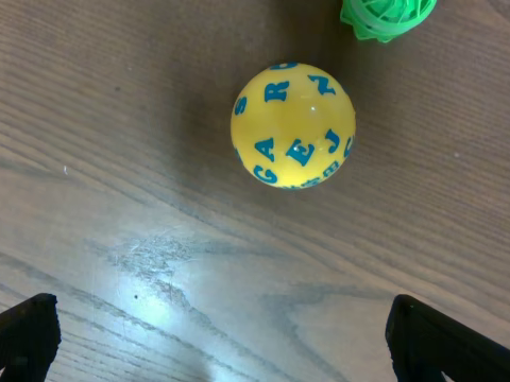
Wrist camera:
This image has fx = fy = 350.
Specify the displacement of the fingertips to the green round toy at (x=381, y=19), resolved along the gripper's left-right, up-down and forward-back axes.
Right 9.3 centimetres, up 7.5 centimetres and forward 14.6 centimetres
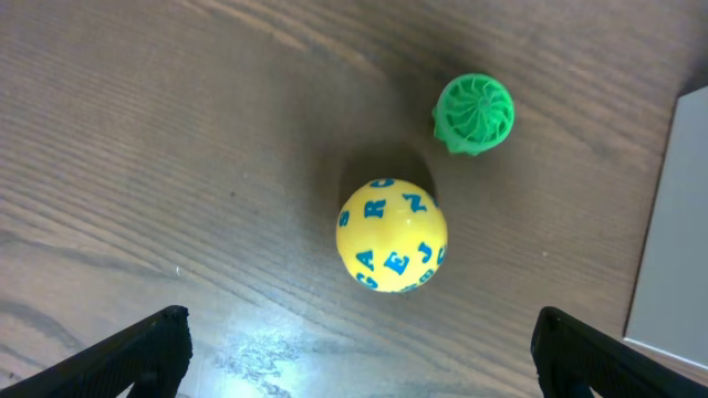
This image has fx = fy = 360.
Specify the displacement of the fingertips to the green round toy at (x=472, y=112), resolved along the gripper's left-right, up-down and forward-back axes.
Right 7.6 centimetres, up 2.1 centimetres and forward 16.4 centimetres
